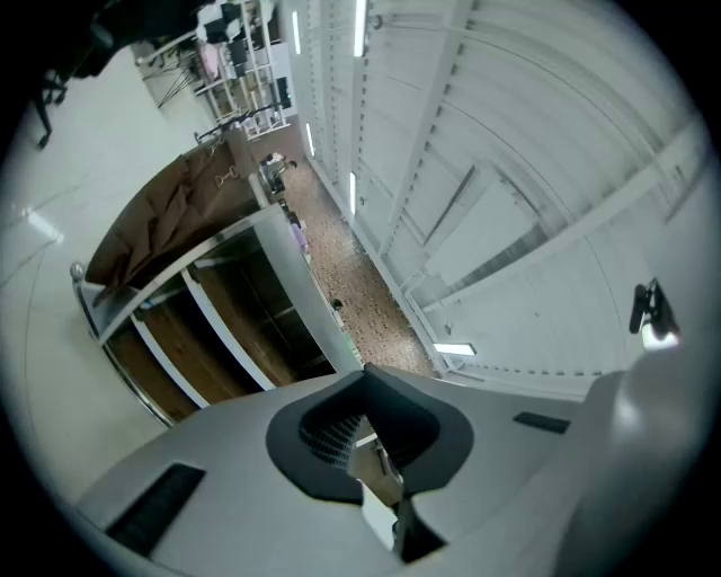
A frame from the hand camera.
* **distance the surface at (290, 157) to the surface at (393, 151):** 13 ft
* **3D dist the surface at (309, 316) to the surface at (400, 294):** 12 ft
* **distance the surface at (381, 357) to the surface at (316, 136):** 21 ft
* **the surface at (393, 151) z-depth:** 7 ft
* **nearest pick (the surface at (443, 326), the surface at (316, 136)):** The surface at (443, 326)
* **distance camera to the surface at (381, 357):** 12 ft
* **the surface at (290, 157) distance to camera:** 15 ft
